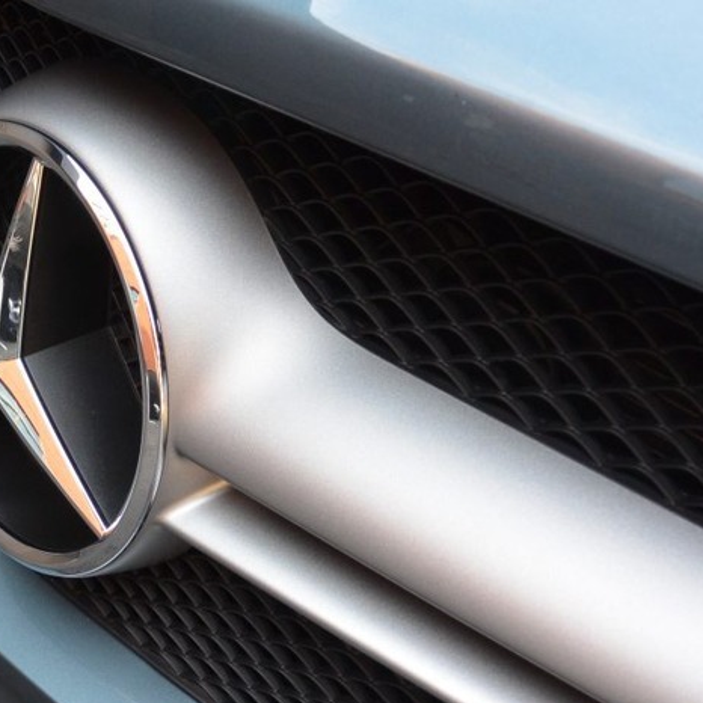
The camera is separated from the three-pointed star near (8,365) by 753 mm.
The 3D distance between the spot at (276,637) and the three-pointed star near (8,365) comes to 152 mm.
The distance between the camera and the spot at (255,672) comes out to 734 mm.
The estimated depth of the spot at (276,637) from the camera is 725 mm.
